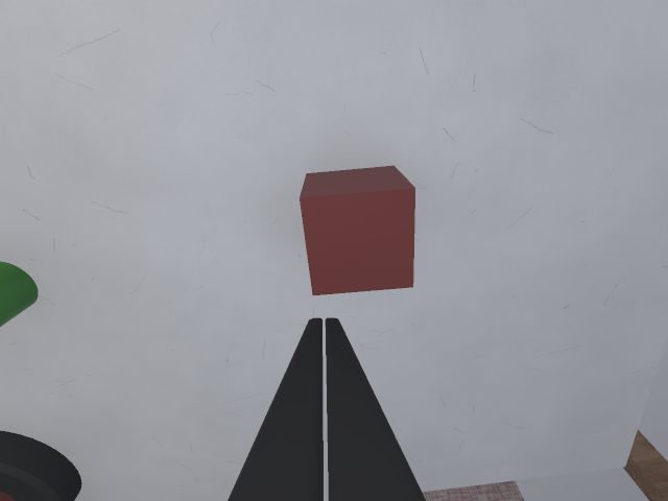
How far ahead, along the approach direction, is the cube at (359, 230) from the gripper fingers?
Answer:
Approx. 0.7 cm
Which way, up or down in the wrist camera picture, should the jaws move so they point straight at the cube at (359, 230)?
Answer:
Up
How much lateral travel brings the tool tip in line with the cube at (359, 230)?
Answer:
1.3 cm to the right
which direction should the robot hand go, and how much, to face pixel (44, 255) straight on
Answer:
13.4 cm to the left and 0.7 cm up
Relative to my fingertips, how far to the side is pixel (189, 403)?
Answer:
8.4 cm to the left
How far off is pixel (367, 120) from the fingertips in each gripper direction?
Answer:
1.9 cm to the right, 6.7 cm up and 4.5 cm forward
